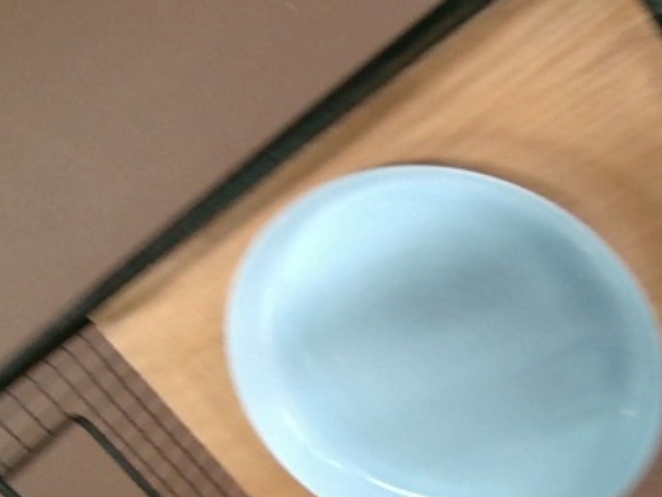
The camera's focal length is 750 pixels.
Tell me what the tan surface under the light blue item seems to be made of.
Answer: Wood or wood-look material
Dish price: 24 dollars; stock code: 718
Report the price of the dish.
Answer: The dish costs 24 dollars.
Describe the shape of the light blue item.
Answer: The light blue item is round, looking slightly oval from this angle.
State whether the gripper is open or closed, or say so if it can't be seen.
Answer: Can't tell, no gripper clearly visible
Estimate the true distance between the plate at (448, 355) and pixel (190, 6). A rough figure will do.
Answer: 28 cm.
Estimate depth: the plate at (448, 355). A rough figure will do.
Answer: 31 cm.
